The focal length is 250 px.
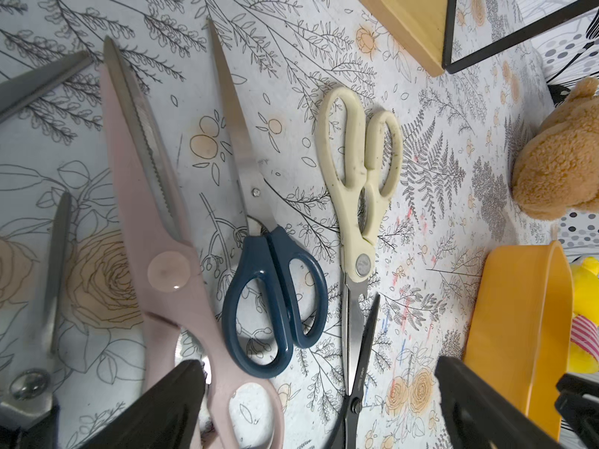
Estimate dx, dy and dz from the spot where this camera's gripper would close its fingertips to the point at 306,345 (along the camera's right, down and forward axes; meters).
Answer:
(-0.002, 0.015, 0.052)

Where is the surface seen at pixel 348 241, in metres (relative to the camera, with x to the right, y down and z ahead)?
(0.034, 0.011, 0.169)

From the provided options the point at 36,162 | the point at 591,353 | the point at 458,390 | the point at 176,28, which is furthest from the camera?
the point at 591,353

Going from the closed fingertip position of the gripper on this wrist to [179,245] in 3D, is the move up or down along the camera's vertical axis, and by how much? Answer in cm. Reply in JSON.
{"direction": "up", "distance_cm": 4.2}

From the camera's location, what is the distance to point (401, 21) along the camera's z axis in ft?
0.64

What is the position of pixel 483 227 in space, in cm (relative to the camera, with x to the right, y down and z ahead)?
(23.7, 0.4, 31.1)

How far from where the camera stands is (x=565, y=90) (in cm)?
48.1

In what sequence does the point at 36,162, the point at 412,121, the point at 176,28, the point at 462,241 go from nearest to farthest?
the point at 36,162 → the point at 176,28 → the point at 412,121 → the point at 462,241

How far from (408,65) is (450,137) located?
0.09m

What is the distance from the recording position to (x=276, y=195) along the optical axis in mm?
150

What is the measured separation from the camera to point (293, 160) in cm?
15.5

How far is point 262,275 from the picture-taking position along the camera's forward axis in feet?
0.43

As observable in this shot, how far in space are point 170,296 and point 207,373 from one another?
41mm

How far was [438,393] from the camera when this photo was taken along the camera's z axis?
9.93 inches

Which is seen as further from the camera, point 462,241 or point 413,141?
point 462,241

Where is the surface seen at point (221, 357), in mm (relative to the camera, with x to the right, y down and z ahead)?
(-37, 60, 125)

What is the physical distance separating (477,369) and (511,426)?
0.27 metres

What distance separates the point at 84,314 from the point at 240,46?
0.445 feet

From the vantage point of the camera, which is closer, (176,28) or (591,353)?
(176,28)

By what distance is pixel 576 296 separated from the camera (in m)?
0.41

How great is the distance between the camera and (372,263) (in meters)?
0.18

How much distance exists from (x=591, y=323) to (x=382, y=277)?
19.28 inches

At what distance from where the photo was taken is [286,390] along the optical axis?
0.506 feet

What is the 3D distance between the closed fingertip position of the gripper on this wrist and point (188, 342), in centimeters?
6.5

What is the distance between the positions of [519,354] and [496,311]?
0.151 feet

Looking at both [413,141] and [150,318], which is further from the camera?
[413,141]

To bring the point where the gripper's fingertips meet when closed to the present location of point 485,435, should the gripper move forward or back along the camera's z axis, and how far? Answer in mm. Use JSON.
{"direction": "back", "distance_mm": 31}
